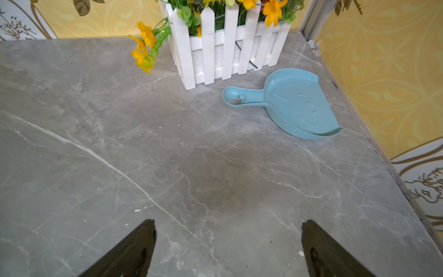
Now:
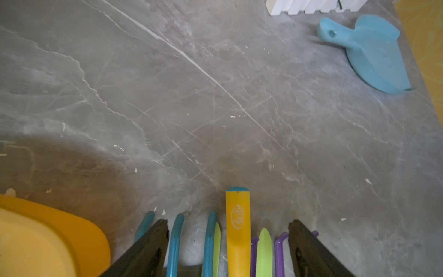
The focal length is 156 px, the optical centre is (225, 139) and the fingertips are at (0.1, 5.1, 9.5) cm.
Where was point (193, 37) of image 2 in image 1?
[104, 132]
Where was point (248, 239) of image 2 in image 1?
out of view
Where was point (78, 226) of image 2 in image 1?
out of view
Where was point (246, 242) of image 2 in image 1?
out of view
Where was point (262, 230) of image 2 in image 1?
out of view
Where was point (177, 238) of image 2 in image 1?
out of view
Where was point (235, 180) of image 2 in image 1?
out of view
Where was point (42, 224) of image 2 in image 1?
out of view
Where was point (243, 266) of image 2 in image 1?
out of view
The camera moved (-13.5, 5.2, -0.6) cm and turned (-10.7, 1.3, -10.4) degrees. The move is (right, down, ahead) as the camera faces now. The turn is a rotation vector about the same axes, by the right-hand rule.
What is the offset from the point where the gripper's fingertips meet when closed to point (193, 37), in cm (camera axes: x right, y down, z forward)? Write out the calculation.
In image 1: (104, 132)
Lens distortion: small
With the camera's turn undone = (104, 132) rotated by (10.7, -1.3, 10.4) degrees = (99, 78)
Shift in x = 99 - 193 = -94 px
Pixels from centre = 99 - 225 = -126 px
Depth = (focal length · move right - pixels from centre · move ahead) / shift = (156 · (-13.5) - (-126) · (-0.6)) / (-94) = (-2106 - 75.6) / (-94) = -2181.6 / (-94) = 23.2 cm
Right of the camera ≈ -4.9 cm
Down from the camera ≈ -14.1 cm
Offset = (right, down, depth) - fingertips = (-4.9, -14.1, 23.2) - (0.1, 5.1, 9.5) = (-5.0, -19.2, 13.7) cm
Is that point where the fingertips would close? no
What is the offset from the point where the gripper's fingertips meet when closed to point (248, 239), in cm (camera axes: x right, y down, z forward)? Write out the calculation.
In image 1: out of view, so can't triangulate
Depth ≈ 15.1 cm
Right of the camera ≈ 2.2 cm
Down from the camera ≈ 9.0 cm
Offset = (right, down, depth) - fingertips = (2.2, 9.0, 15.1) - (0.1, 5.1, 9.5) = (2.1, 3.9, 5.6) cm
Is that point where the fingertips would close? no
